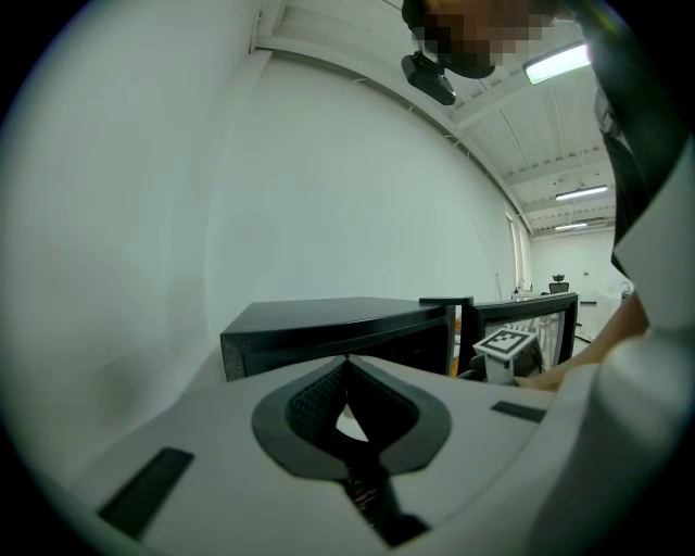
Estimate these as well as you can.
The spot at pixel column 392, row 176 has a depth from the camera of 90.3 cm.
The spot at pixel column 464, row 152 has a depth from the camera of 157.6 cm.
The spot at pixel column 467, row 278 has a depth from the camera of 125.9 cm.
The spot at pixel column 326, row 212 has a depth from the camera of 69.0 cm.
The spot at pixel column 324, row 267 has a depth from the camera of 67.1 cm.
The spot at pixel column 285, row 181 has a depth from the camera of 61.0 cm.
